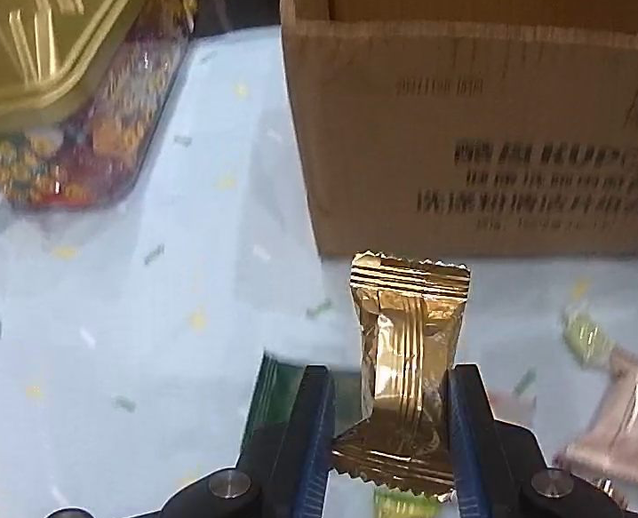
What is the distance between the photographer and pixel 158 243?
1.083 feet

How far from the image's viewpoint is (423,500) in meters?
0.225

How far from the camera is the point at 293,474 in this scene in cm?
8.7

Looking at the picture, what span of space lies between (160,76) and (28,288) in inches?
7.24

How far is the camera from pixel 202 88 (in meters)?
0.408

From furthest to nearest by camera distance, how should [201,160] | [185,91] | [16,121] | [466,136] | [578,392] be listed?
[185,91]
[201,160]
[16,121]
[578,392]
[466,136]

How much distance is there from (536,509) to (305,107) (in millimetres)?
174

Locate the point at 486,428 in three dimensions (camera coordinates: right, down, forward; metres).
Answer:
(0.030, 0.032, 0.094)

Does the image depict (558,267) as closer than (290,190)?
Yes

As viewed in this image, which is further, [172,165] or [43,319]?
[172,165]

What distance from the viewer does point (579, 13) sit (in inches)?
11.65

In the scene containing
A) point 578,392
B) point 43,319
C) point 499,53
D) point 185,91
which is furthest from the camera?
point 185,91

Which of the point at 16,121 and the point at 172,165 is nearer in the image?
the point at 16,121

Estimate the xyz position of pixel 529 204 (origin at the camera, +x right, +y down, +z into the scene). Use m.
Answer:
(0.101, -0.026, 0.248)

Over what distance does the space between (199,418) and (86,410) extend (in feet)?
0.224

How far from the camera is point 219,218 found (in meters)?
0.334

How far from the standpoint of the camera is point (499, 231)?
26.9 centimetres

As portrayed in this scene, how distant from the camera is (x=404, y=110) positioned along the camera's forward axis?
20.5 cm

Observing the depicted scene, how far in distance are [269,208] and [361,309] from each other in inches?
8.36

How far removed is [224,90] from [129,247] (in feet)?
0.485

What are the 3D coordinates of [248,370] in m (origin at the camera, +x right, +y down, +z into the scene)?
(-0.037, 0.057, 0.278)

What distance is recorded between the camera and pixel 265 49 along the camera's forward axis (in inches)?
16.74

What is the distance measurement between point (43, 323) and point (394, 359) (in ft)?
0.874
